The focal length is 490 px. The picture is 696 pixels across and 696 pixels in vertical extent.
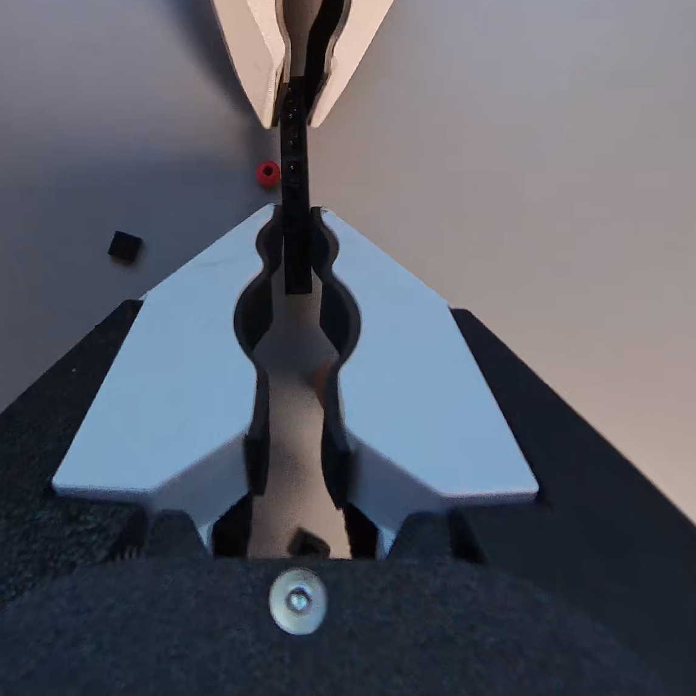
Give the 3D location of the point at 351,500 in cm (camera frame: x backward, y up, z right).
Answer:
(-8.3, -2.2, 0.0)

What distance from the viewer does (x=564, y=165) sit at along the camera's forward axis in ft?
0.543

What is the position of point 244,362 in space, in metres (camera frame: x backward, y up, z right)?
(-0.083, -0.002, -0.018)

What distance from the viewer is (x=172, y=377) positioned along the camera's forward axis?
0.079 m

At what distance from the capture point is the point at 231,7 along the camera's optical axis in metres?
0.105

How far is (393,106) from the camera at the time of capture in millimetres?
155

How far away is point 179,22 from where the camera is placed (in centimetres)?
14.2

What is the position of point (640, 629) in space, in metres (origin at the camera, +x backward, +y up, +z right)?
(-0.061, -0.028, 0.029)

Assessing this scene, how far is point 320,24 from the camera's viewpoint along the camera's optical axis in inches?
4.85

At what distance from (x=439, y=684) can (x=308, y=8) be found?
0.574 ft

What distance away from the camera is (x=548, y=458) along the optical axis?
0.075 metres

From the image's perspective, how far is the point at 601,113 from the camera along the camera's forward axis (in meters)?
0.166

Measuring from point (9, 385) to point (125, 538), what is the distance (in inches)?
4.47

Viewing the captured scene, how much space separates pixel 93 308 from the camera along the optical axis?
0.481 ft
